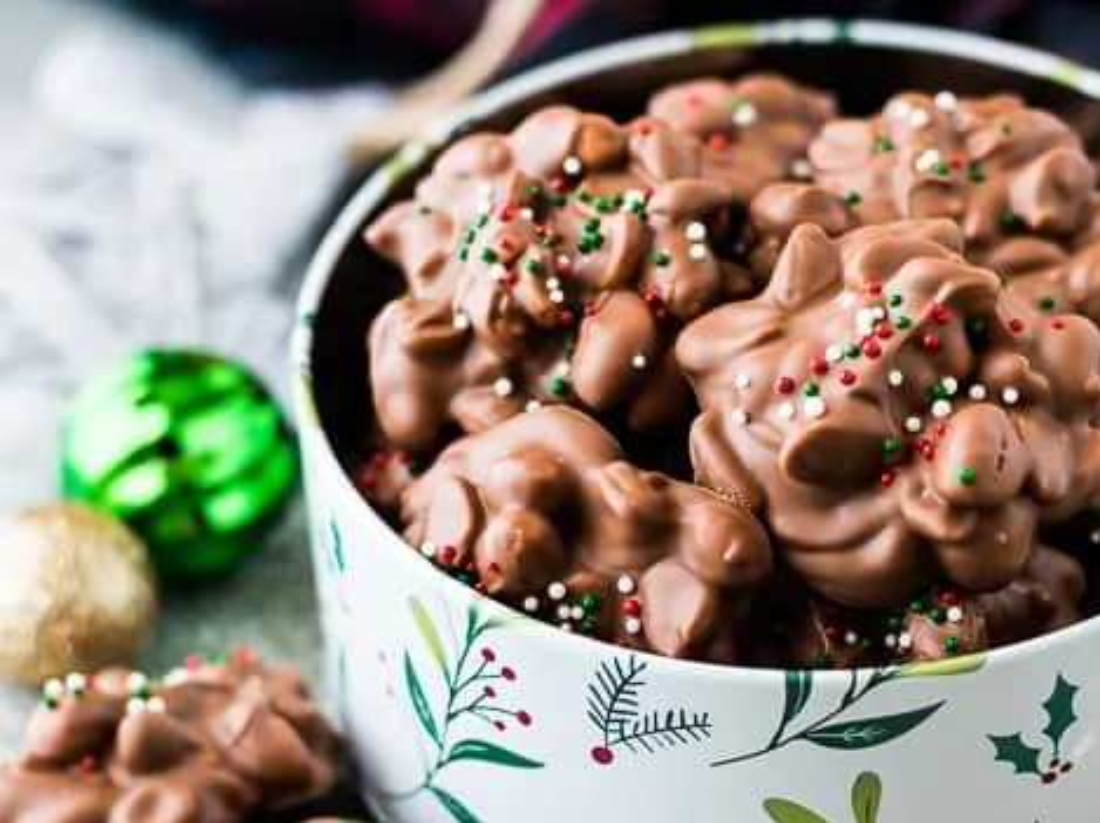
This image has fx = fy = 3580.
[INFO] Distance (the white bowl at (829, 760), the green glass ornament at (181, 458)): 15.9 cm
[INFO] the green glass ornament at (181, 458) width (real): 4.1 cm
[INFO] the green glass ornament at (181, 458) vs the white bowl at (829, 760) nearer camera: the white bowl
